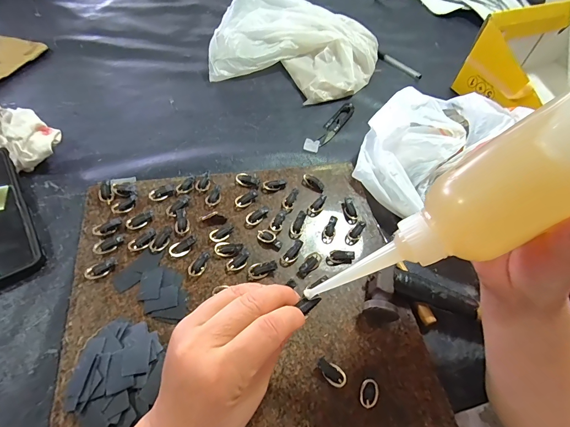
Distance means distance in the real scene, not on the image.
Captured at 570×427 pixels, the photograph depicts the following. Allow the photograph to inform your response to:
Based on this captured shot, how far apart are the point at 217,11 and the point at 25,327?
59.6 centimetres

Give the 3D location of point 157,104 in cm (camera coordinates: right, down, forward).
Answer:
(-18.1, -15.5, 43.8)

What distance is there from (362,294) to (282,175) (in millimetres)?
157

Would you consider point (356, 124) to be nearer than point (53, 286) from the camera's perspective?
No

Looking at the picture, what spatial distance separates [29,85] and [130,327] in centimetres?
41.0

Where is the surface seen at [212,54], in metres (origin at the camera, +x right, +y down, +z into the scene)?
(-0.111, -0.242, 0.470)

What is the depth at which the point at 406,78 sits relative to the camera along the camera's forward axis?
1.790 ft

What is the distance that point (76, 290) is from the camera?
0.27m

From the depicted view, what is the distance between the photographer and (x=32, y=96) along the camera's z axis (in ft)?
1.39

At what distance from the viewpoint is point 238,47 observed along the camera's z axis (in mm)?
473

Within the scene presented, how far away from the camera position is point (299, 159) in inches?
15.54

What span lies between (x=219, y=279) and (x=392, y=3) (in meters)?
0.76

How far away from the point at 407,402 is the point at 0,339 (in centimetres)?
33.8

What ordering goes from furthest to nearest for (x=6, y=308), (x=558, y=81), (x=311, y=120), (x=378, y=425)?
(x=558, y=81), (x=311, y=120), (x=6, y=308), (x=378, y=425)

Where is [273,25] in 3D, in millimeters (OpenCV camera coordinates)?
(-19, -310, 506)

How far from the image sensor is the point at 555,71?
21.53 inches

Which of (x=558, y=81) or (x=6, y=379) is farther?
(x=558, y=81)

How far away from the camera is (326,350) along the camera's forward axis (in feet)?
0.86

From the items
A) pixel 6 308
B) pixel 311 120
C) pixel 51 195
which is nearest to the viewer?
pixel 6 308

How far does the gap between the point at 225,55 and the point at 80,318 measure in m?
0.40

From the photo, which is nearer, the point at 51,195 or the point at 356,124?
the point at 51,195

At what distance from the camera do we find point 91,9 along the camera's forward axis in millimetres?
570

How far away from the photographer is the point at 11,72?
44.6cm
